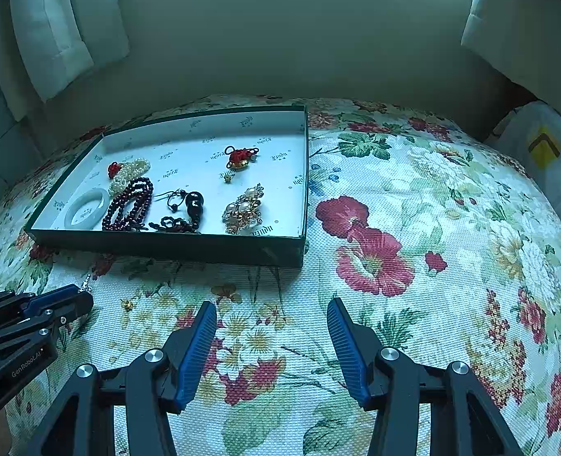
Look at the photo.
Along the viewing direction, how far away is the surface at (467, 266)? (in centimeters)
That's 16.8 cm.
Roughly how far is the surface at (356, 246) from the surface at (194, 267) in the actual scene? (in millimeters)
~126 mm
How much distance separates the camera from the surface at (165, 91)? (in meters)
About 0.474 m.
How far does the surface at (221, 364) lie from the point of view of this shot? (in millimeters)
Maybe 134 mm.
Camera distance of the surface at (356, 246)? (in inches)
About 7.4 in from the camera.
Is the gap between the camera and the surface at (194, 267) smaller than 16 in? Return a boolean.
true
